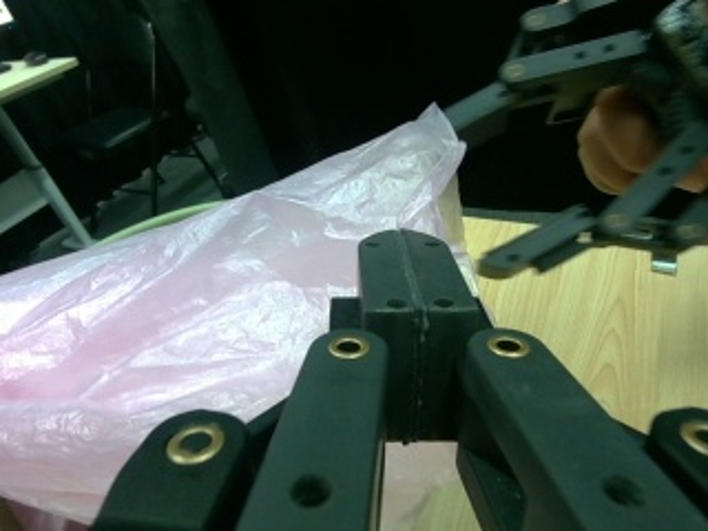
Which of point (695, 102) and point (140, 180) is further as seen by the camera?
point (140, 180)

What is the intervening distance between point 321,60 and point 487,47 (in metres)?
0.476

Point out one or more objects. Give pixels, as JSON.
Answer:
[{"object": "bag", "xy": [167, 321]}]

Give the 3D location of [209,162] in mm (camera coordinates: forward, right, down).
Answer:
(2152, -648, -462)

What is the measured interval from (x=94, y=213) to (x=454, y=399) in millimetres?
2373

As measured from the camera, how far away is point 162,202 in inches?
84.40

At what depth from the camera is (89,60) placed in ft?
6.653

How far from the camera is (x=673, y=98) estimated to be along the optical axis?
6.66 inches

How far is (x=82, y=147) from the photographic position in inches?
71.98

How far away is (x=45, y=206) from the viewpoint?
79.61 inches

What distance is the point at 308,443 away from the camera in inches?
2.20

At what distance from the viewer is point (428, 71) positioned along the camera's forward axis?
4.012 feet

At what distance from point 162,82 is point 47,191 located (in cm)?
60.9

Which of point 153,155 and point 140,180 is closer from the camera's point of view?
point 153,155

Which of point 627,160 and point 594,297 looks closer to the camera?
point 627,160

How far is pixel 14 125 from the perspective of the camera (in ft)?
6.090

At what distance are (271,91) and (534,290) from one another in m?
1.261

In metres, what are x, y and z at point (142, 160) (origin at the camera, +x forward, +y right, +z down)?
(2.246, -0.989, -0.493)
